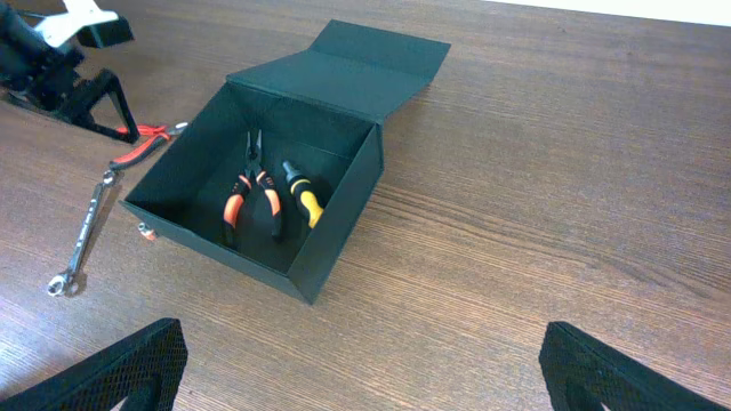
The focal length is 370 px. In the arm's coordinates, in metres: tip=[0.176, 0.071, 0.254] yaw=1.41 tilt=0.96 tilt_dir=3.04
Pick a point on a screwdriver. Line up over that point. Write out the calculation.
Screwdriver: pixel (300, 186)
Where the gripper would land: (390, 398)
Gap right in the image ≈ -0.091 m
Gap up in the image ≈ 0.207 m
Image right, in the arm's axes = (cos(yaw), sin(yaw)) = (cos(1.41), sin(1.41)) = (0.160, 0.987)
Image up, in the arm's axes = (-sin(yaw), cos(yaw)) = (-0.987, 0.160)
Move = gap right × image right + gap up × image up = -0.091 × (0.160, 0.987) + 0.207 × (-0.987, 0.160) = (-0.219, -0.057) m
New position = tip + move = (0.176, 0.071) + (-0.219, -0.057) = (-0.043, 0.014) m
Length of the move = √((-0.219)² + (-0.057)²) = 0.226 m
Already lined up (within 0.02 m)? 0.226 ≥ 0.02, so no
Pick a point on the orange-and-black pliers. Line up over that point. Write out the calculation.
Orange-and-black pliers: pixel (255, 172)
Where the gripper would land: (390, 398)
Gap right in the image ≈ -0.154 m
Gap up in the image ≈ 0.239 m
Image right, in the arm's axes = (cos(yaw), sin(yaw)) = (cos(1.41), sin(1.41)) = (0.160, 0.987)
Image up, in the arm's axes = (-sin(yaw), cos(yaw)) = (-0.987, 0.160)
Move = gap right × image right + gap up × image up = -0.154 × (0.160, 0.987) + 0.239 × (-0.987, 0.160) = (-0.261, -0.114) m
New position = tip + move = (0.176, 0.071) + (-0.261, -0.114) = (-0.085, -0.043) m
Length of the move = √((-0.261)² + (-0.114)²) = 0.285 m
Already lined up (within 0.02 m)? 0.285 ≥ 0.02, so no
